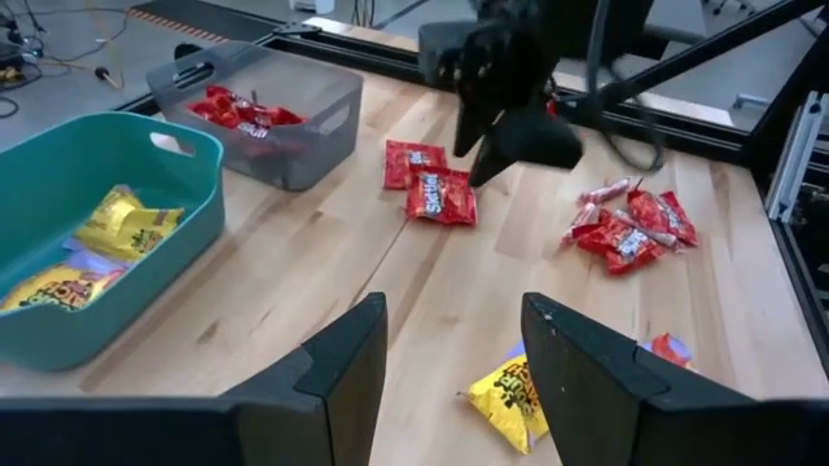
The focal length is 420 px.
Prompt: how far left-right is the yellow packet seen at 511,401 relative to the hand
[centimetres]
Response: right by 4.7

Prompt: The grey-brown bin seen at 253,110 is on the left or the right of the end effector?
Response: left

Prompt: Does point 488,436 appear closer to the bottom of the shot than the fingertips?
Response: yes

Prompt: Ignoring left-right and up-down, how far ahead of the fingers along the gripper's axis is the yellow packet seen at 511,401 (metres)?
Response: 0.114

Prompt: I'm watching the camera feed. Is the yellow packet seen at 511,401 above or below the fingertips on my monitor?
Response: below

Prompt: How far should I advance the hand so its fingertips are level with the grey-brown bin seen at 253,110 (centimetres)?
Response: 40.0

